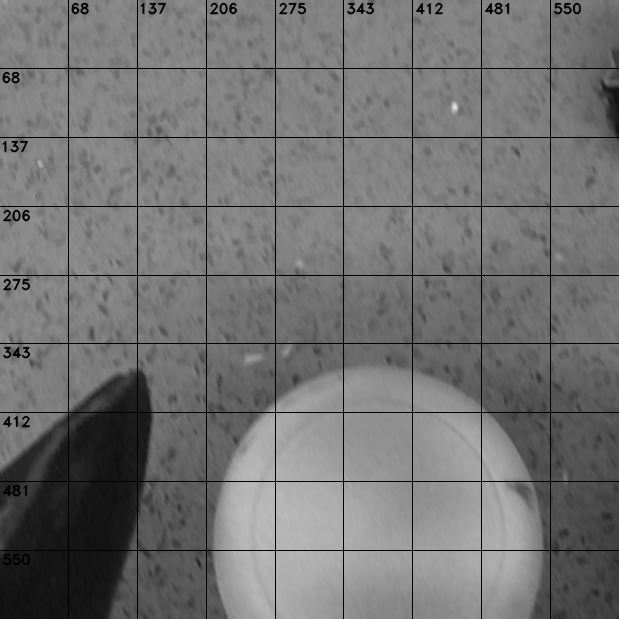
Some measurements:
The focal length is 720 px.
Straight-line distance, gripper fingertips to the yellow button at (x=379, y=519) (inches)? 1.0 inches
